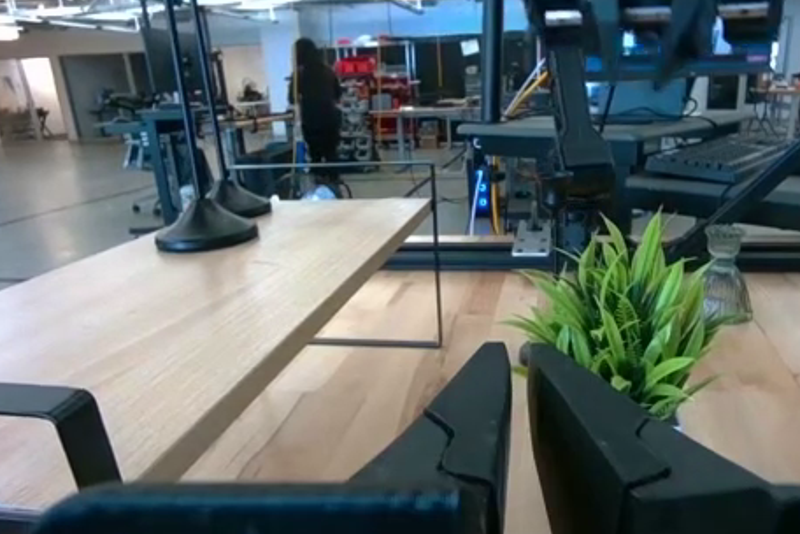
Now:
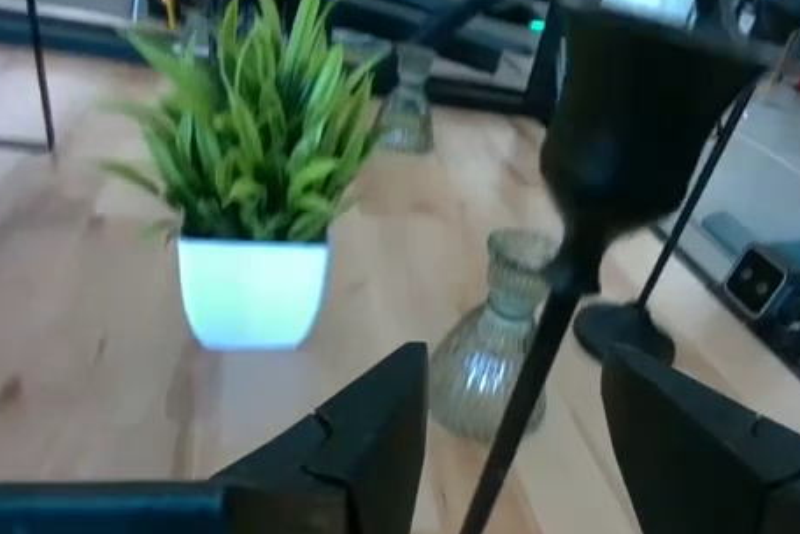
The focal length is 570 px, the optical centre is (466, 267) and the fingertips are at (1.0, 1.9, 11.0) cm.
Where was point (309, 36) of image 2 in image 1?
[651, 256]
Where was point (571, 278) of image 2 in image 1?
out of view
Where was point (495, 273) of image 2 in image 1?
out of view
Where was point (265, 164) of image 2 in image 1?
[626, 360]
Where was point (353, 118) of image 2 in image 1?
[691, 313]
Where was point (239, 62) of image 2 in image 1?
[603, 287]
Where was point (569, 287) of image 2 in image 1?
out of view
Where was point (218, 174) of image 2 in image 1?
[590, 371]
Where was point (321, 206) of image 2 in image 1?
[672, 391]
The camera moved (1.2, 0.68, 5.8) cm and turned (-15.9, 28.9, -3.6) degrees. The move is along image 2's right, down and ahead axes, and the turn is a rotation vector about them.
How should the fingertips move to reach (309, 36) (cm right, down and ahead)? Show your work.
Same point in image 1: (651, 256)
Lens distortion: small
Corrected for the turn = (651, 256) rotated by (15.9, -28.9, 3.6) degrees = (361, 95)
Shift in y = 95 - 36 = 59 px
Pixels from centre = 95 - 267 = -172 px
Depth = (focal length · move down - pixels from centre · move ahead) / shift = (570 · 0.68 - (-172) · 5.8) / 59 = (387.6 - (-997.6)) / 59 = 1385.2 / 59 = 23.5 cm
Right of the camera = (x - centre x) · depth / focal length = (309 - 466) · 23.5 / 570 = -6.5 cm
Down from the camera = (y - centre y) · depth / focal length = (36 - 267) · 23.5 / 570 = -9.5 cm
From the fingertips = (right, down, depth) - fingertips = (-6.5, -9.5, 23.5) - (1.0, 1.9, 11.0) = (-7.5, -11.4, 12.5) cm
Between the fingers? no
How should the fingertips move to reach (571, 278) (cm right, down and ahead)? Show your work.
Same point in image 1: out of view, so can't triangulate
Depth ≈ 9.4 cm
Right of the camera = (x - centre x) · depth / focal length = (571 - 466) · 9.4 / 570 = 1.7 cm
Down from the camera = (y - centre y) · depth / focal length = (278 - 267) · 9.4 / 570 = 0.2 cm
From the fingertips = (right, down, depth) - fingertips = (1.7, 0.2, 9.4) - (1.0, 1.9, 11.0) = (0.7, -1.7, -1.6) cm
Between the fingers? no
